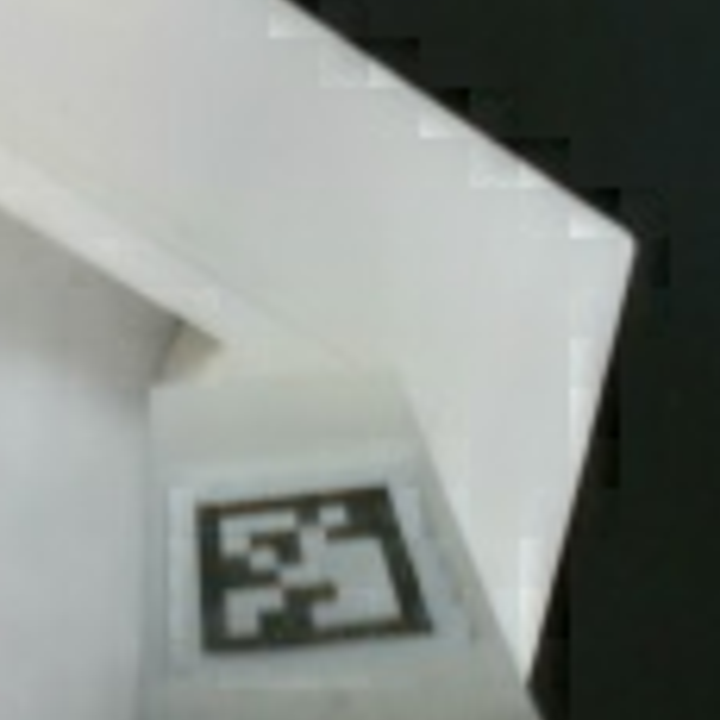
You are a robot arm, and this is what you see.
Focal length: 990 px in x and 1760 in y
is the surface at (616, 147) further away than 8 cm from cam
yes
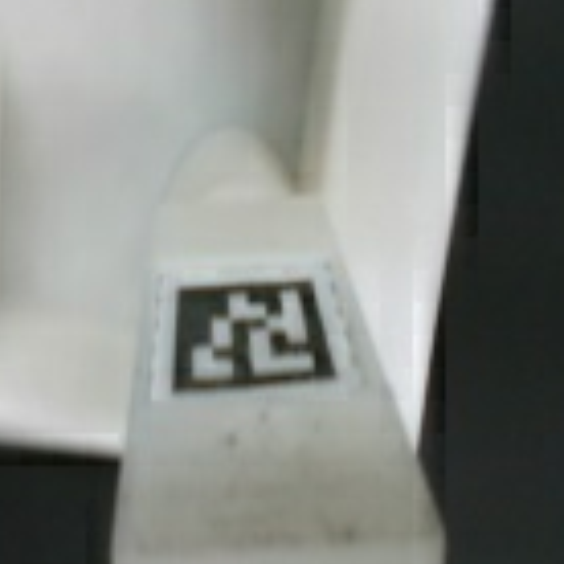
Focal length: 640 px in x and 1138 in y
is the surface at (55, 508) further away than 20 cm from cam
no
